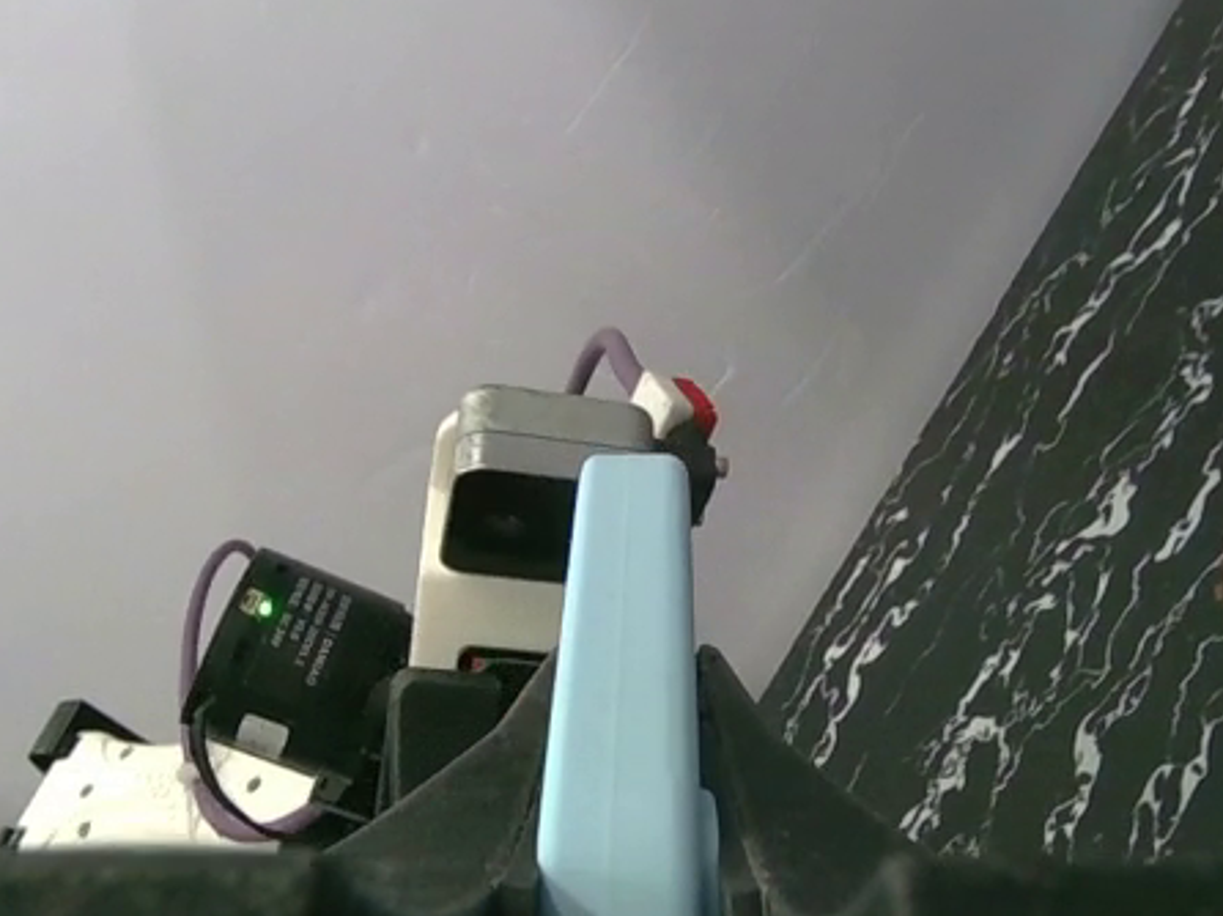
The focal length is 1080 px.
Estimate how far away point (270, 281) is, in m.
0.733
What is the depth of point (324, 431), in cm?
76.6
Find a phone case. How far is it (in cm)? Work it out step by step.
Location: (626, 766)
Edges: (538, 813), (711, 813)
Span in pixels = 711 − 538 = 173 px
Physical span ≈ 1.4 cm
Distance from the camera = focal length × physical span / span in pixels = 1080 × 1.4 / 173 = 8.7 cm
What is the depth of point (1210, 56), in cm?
69.6
